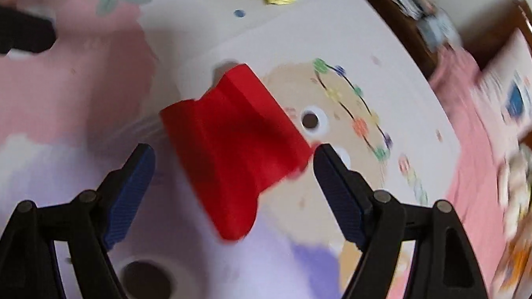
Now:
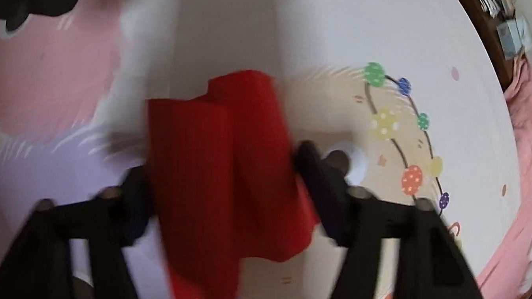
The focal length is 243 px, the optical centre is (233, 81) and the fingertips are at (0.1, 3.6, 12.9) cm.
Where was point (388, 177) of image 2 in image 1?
[344, 127]
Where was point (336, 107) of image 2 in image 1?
[300, 86]
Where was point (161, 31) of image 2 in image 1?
[178, 49]
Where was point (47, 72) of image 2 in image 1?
[83, 83]
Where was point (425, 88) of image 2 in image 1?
[356, 71]
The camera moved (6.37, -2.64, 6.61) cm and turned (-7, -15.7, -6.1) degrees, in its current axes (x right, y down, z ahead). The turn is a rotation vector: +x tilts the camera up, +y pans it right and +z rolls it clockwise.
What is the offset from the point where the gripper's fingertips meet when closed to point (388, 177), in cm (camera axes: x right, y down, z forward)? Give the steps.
Same point in image 1: (344, 127)
Lens distortion: too large to triangulate
Estimated depth ~ 12.3 cm
Right of the camera ~ 9.9 cm
Down from the camera ~ 6.2 cm
Offset = (right, down, depth) - fingertips = (9.9, 6.2, 12.3) - (0.1, 3.6, 12.9) = (9.8, 2.6, -0.6) cm
Is that point where the fingertips would close? no
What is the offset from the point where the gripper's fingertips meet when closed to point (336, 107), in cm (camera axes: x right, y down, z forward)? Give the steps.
Same point in image 1: (300, 86)
Lens distortion: too large to triangulate
Estimated depth ~ 13.7 cm
Right of the camera ~ 6.2 cm
Down from the camera ~ 1.6 cm
Offset = (right, down, depth) - fingertips = (6.2, 1.6, 13.7) - (0.1, 3.6, 12.9) = (6.1, -2.0, 0.8) cm
Is that point where the fingertips would close? no
